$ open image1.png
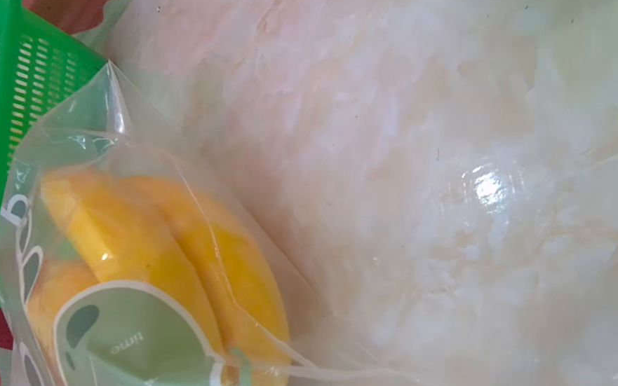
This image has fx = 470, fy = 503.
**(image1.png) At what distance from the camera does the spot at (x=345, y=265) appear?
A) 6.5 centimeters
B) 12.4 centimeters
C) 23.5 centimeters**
C)

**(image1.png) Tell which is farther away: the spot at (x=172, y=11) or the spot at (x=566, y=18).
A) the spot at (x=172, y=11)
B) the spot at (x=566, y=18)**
A)

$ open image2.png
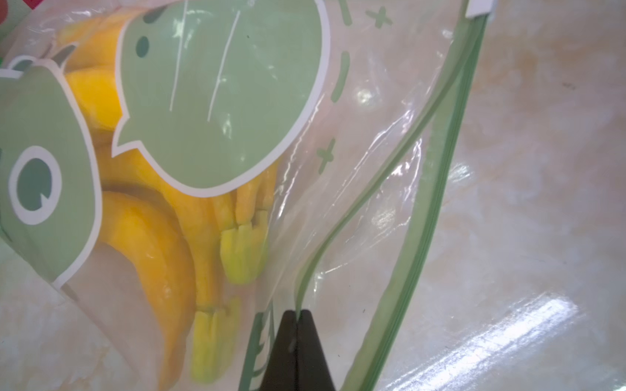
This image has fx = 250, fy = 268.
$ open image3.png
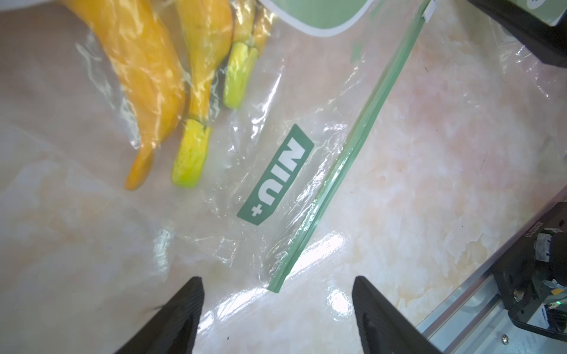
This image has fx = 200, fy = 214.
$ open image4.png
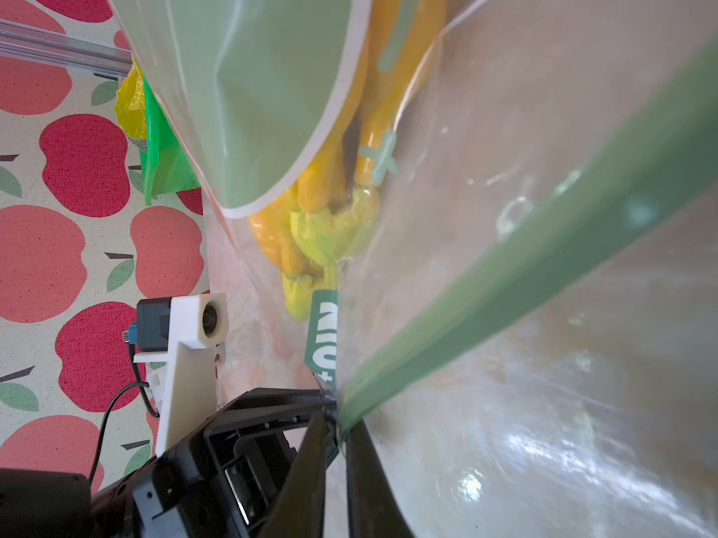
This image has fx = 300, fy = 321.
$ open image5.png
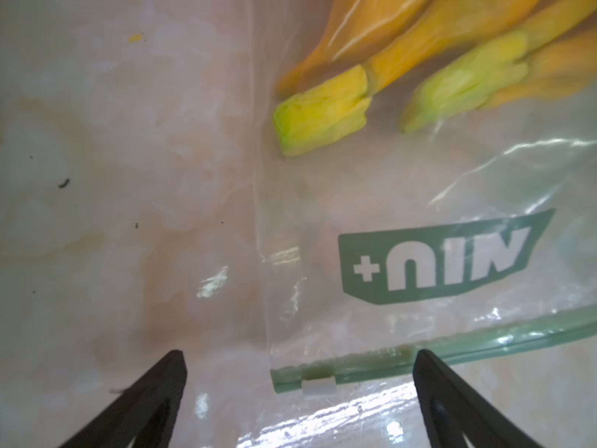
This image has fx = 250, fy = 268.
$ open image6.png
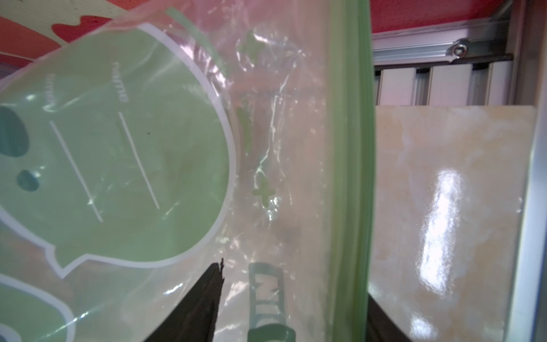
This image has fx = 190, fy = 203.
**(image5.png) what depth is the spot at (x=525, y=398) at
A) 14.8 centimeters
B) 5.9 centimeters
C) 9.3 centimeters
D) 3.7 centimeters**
A)

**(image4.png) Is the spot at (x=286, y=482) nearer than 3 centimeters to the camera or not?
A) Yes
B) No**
B)

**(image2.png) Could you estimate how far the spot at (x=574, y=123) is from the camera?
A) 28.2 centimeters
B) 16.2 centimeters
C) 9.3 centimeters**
B)

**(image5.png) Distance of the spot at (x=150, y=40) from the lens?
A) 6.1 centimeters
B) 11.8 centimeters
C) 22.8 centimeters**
B)

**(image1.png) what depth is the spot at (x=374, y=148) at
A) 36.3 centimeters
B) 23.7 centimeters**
B)

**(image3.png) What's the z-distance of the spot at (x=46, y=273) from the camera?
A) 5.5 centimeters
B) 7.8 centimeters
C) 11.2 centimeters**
C)

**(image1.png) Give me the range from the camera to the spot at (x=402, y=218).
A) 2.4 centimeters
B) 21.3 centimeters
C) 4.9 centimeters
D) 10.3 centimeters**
B)

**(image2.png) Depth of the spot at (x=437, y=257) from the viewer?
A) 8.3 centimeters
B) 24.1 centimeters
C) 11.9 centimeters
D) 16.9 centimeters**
D)

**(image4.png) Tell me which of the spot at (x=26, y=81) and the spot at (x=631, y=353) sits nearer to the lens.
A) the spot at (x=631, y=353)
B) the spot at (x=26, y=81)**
A)

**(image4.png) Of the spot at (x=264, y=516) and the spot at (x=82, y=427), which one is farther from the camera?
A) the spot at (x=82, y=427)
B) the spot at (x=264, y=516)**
A)

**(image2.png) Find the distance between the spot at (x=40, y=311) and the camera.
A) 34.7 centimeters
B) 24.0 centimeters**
B)

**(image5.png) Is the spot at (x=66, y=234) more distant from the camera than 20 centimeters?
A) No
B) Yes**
A)

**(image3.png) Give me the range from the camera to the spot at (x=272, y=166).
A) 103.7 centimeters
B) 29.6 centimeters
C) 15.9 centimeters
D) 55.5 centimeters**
C)

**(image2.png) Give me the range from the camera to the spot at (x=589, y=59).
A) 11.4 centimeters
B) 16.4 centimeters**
B)

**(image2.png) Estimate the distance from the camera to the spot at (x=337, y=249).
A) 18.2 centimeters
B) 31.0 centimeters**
A)

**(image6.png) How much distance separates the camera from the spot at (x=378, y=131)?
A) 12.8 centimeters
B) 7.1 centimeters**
A)

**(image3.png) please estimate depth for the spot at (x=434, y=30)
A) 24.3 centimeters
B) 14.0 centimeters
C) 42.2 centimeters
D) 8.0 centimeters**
A)

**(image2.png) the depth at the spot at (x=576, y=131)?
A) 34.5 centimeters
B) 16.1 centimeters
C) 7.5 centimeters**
B)

